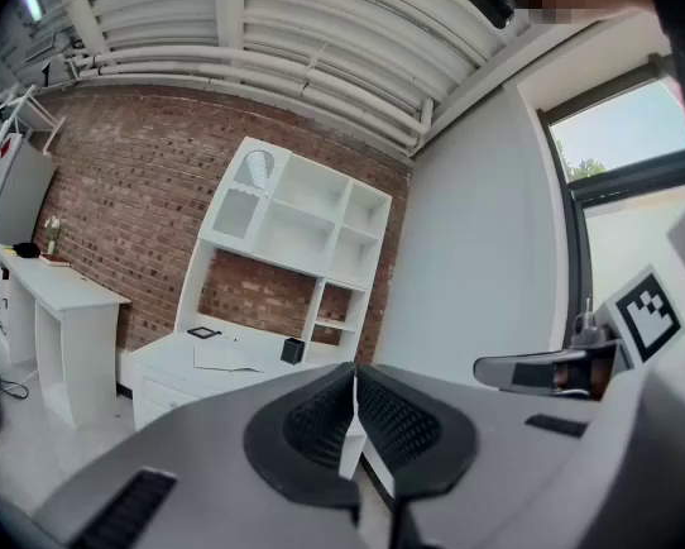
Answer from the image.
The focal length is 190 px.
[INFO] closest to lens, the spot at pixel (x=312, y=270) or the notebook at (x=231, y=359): the notebook at (x=231, y=359)
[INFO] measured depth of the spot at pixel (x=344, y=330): 130.2 centimeters
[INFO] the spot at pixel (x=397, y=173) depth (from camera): 163.9 centimeters
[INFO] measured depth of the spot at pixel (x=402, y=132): 129.9 centimeters
